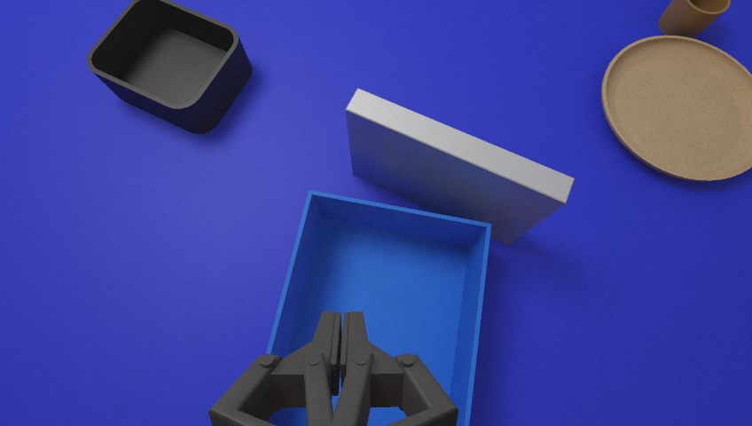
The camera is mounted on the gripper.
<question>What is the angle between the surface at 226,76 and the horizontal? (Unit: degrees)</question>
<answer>90 degrees</answer>
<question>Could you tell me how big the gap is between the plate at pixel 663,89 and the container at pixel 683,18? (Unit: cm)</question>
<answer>0.8 cm</answer>
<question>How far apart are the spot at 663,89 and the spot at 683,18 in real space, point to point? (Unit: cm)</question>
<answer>7.9 cm</answer>
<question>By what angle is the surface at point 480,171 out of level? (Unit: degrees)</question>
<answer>89 degrees</answer>
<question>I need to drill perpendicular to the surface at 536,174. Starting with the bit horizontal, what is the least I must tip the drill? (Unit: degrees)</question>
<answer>90 degrees</answer>
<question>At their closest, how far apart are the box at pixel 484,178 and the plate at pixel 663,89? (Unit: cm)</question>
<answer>14.0 cm</answer>
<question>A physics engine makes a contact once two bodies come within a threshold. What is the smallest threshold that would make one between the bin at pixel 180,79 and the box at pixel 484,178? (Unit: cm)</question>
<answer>15.5 cm</answer>
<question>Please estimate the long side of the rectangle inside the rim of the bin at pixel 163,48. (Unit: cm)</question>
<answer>11.7 cm</answer>
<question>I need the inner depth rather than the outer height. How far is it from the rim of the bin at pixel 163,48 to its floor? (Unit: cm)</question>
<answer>4.3 cm</answer>
